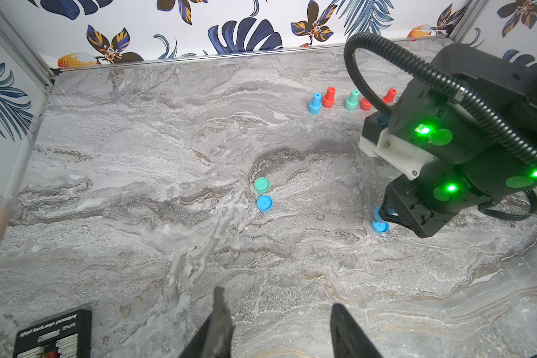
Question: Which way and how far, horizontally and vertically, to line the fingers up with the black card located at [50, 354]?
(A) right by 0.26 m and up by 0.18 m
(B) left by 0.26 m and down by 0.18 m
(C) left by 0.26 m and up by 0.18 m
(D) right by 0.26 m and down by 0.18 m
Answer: B

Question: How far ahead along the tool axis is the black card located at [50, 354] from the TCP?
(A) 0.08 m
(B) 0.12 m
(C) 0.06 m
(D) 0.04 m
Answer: A

